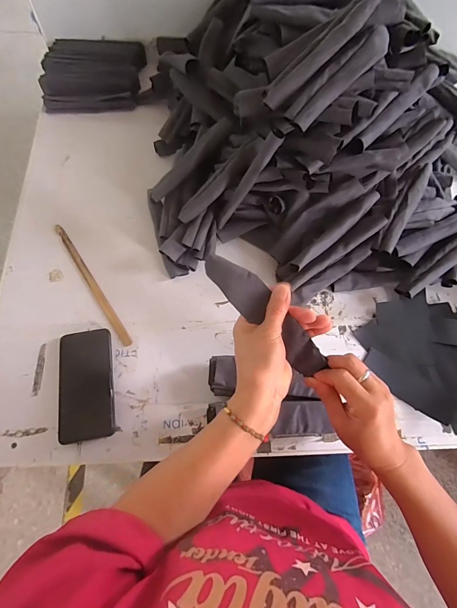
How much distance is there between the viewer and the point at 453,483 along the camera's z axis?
46.85 inches

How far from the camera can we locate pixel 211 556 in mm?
272

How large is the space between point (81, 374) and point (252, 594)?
0.380 meters

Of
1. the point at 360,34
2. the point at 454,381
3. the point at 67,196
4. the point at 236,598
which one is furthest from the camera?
the point at 67,196

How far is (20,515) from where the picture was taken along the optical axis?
3.707 feet

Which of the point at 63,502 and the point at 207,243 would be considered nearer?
the point at 207,243

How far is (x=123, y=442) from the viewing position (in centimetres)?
48.9

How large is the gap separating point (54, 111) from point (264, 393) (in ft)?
2.469

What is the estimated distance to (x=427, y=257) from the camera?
1.864ft

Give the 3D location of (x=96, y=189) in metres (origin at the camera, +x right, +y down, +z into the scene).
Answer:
(-0.259, -0.225, 0.649)

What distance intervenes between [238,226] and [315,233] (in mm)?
139

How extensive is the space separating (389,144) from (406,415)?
0.429 meters

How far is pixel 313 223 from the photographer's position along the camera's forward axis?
57.6cm

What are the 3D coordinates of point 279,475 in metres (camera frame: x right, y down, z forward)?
(0.091, 0.305, 0.589)

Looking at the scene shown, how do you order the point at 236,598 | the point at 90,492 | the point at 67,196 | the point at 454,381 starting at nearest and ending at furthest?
the point at 236,598, the point at 454,381, the point at 67,196, the point at 90,492

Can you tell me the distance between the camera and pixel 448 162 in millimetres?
690

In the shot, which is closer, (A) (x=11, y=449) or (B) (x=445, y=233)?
(A) (x=11, y=449)

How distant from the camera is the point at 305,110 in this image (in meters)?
0.451

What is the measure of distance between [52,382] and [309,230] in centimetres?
49.1

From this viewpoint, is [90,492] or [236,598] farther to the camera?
[90,492]

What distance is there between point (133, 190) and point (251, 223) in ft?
0.806

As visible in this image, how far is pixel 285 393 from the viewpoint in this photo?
0.362 m

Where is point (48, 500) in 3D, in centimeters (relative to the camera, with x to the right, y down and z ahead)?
(-61.3, 67.1, 112.4)
